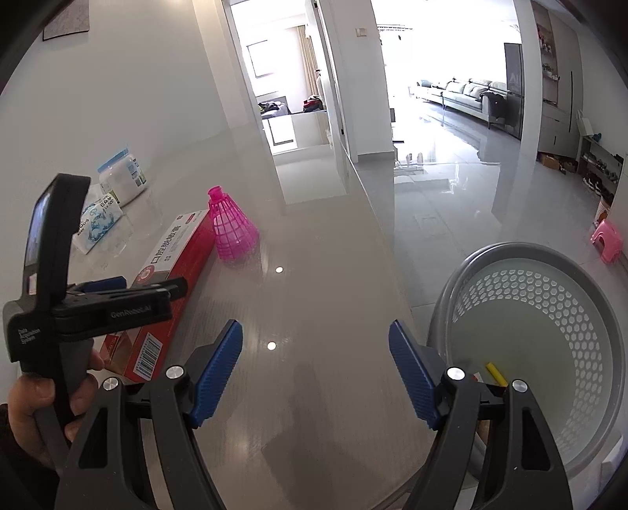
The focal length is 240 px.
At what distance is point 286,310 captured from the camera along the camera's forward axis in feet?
0.616

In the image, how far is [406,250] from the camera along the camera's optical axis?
1270 mm

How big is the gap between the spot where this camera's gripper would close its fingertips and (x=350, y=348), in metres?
0.039

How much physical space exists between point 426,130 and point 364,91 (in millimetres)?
1681

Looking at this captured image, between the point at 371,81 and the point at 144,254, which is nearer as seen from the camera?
the point at 144,254

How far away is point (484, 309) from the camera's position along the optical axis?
0.818 ft

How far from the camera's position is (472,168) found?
185.9cm

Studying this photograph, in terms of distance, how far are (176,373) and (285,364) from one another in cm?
9.7

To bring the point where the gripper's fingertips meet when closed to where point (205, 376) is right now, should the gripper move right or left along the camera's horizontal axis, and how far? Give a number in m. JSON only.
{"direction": "left", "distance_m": 0.039}

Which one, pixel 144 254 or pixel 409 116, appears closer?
pixel 144 254

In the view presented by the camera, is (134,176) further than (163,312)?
Yes

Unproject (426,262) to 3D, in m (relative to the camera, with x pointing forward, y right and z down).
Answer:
(1.180, 0.588, -0.029)

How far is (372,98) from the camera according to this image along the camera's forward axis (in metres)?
1.741

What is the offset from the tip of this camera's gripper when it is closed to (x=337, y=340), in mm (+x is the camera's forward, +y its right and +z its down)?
(32, 14, 14)

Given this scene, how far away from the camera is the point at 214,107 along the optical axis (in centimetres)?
162.5

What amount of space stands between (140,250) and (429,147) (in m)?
2.913

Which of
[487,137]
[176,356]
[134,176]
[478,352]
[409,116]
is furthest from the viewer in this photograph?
[409,116]

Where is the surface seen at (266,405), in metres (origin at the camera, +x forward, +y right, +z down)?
(0.136, -0.032, 0.089)

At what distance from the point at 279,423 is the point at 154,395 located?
9.5 cm

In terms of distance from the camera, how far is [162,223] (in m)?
0.364

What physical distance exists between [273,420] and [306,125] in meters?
0.745

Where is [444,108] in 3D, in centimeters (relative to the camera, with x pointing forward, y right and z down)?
(398.3, 289.7, -357.9)

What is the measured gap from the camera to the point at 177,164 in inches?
27.76

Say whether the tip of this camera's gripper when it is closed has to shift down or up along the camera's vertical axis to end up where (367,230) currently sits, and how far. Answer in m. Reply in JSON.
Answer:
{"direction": "up", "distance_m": 0.074}

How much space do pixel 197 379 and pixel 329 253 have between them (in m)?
0.172

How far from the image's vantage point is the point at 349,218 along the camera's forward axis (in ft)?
0.842

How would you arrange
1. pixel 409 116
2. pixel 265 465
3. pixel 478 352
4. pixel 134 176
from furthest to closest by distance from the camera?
pixel 409 116 > pixel 134 176 > pixel 478 352 > pixel 265 465
